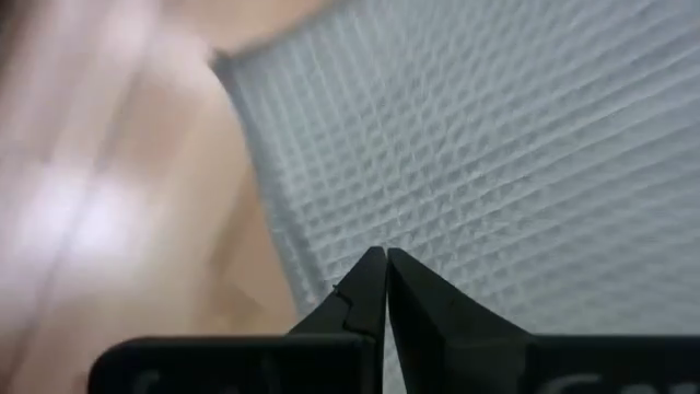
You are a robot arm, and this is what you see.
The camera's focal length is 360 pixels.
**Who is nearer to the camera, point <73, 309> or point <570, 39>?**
point <570, 39>

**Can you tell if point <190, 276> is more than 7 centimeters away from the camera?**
Yes

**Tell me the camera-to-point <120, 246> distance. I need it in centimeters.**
18.9

